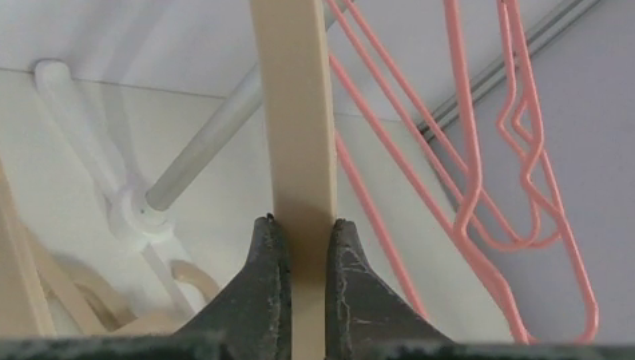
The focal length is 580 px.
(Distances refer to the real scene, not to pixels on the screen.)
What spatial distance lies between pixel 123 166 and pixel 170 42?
0.147m

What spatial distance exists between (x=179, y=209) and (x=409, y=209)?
38.4 cm

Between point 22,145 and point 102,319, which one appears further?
point 22,145

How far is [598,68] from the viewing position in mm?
823

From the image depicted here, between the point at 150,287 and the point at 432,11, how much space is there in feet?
1.569

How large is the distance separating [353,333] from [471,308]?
0.793 meters

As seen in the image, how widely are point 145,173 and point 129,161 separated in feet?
0.067

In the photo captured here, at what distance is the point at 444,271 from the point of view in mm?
837

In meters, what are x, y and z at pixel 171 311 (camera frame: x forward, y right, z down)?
(0.534, -0.135, 0.121)

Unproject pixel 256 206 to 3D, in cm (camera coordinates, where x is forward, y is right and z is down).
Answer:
(67.6, -7.2, 3.1)

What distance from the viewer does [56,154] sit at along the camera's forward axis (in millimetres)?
553

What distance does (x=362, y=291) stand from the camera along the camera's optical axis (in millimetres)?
96

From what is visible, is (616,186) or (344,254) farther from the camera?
(616,186)

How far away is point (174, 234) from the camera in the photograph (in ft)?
1.926

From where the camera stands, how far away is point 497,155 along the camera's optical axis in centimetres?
93.3

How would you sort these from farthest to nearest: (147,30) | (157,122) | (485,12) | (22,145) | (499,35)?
(499,35), (485,12), (157,122), (147,30), (22,145)

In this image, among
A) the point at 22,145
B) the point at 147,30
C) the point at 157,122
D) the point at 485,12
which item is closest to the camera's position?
the point at 22,145

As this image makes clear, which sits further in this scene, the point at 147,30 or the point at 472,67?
the point at 472,67

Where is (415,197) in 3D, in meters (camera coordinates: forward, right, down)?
(0.895, 0.152, 0.027)

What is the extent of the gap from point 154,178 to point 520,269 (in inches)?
23.17

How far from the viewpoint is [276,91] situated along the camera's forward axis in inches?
5.18

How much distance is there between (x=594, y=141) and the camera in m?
0.826

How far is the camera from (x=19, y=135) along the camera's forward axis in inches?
21.21
